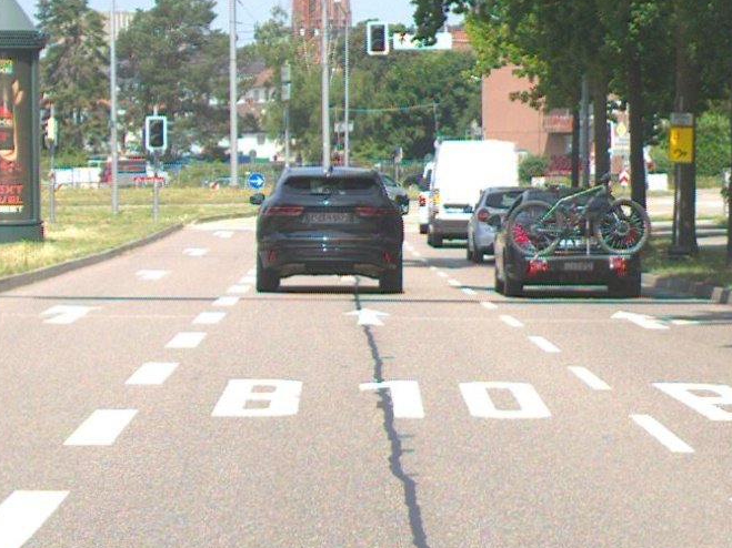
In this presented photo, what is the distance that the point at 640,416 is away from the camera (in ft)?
77.2

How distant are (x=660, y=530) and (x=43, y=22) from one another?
6249 centimetres

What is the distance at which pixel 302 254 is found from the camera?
48347mm

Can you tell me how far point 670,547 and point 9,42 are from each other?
63064 mm

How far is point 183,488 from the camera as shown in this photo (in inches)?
706

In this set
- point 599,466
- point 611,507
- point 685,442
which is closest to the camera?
point 611,507

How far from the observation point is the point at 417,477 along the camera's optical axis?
61.2 ft

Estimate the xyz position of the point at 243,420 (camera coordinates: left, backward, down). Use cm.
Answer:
(73, -2268, 87)

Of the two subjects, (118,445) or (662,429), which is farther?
(662,429)

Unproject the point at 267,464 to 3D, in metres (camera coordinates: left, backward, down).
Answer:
(0.50, -19.45, 0.96)

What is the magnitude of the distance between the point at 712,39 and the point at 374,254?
20.9 metres

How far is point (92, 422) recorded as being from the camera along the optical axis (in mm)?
22442

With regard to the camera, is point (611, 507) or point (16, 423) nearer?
point (611, 507)

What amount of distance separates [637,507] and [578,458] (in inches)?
115

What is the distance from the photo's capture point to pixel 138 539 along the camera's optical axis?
15.5 meters

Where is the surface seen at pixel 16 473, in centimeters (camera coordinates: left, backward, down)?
(171, -1872, 97)

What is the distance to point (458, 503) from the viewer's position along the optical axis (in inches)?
685

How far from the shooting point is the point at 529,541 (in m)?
15.7

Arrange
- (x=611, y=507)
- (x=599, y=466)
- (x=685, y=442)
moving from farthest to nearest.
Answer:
(x=685, y=442), (x=599, y=466), (x=611, y=507)

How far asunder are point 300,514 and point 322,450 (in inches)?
145

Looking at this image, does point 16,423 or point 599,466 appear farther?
point 16,423

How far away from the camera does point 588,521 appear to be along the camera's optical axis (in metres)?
16.5

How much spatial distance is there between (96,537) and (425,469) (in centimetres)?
379
